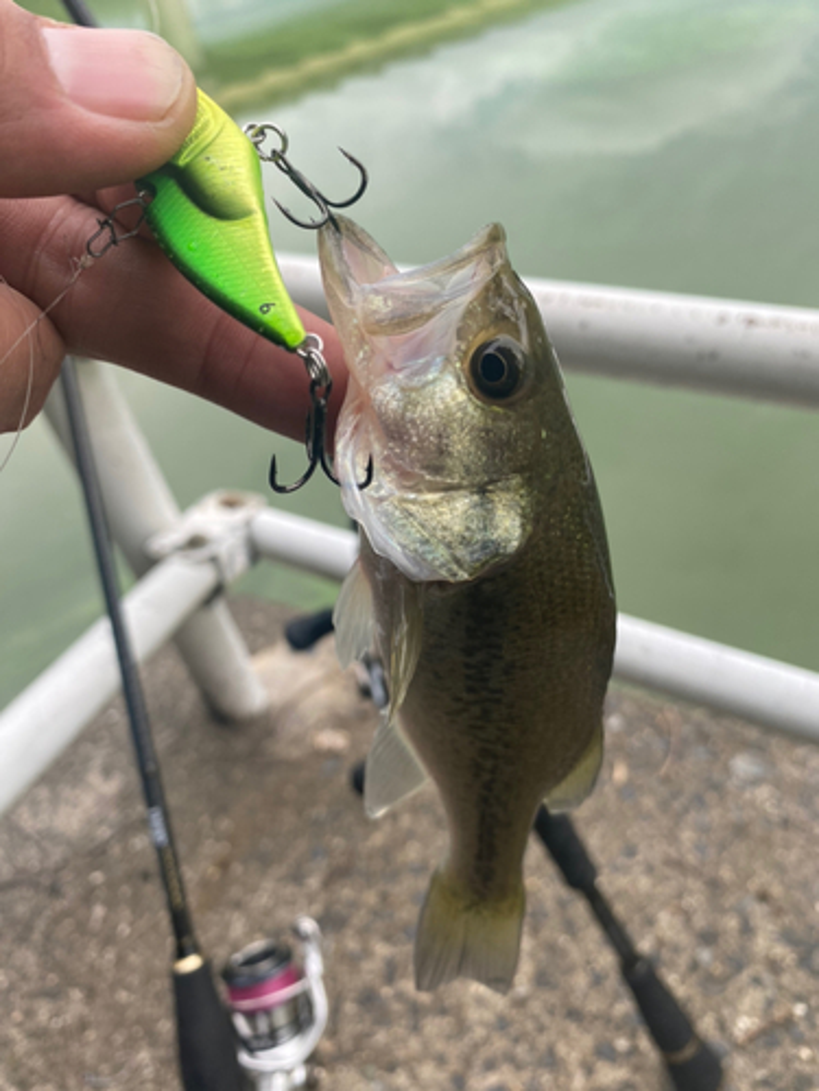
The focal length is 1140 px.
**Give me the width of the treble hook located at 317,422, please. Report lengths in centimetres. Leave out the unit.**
1.5

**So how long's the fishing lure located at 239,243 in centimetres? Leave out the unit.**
6.4

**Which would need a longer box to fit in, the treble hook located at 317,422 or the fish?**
fish

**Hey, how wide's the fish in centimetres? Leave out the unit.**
4.6

